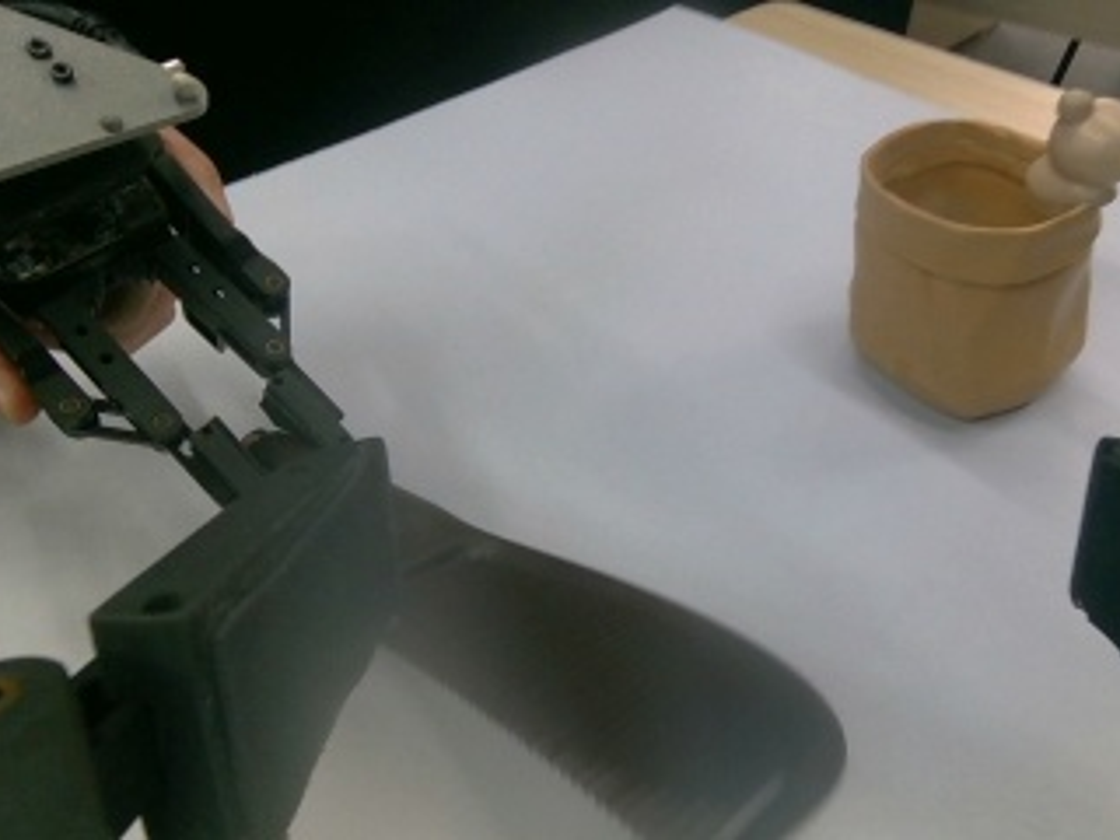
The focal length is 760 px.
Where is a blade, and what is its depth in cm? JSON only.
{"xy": [680, 726], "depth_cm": 21.2}
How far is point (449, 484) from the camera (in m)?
0.28
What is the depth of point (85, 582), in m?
0.27
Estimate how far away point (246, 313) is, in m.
0.23
